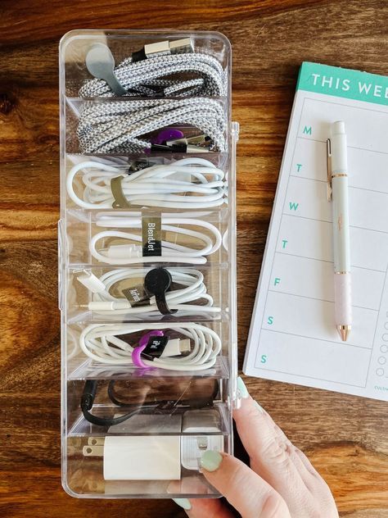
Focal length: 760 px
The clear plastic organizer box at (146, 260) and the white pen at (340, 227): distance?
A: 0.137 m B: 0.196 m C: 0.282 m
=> A
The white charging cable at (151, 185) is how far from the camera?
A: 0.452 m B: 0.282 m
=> A
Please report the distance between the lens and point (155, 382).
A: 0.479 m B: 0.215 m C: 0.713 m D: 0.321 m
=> A
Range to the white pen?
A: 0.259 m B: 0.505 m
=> B
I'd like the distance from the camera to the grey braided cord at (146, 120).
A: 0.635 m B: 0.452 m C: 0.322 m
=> B
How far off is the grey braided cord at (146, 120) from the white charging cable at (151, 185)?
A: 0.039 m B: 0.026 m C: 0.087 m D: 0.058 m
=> A
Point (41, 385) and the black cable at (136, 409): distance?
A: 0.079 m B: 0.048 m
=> A
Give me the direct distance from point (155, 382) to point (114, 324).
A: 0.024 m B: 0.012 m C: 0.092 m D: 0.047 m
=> D
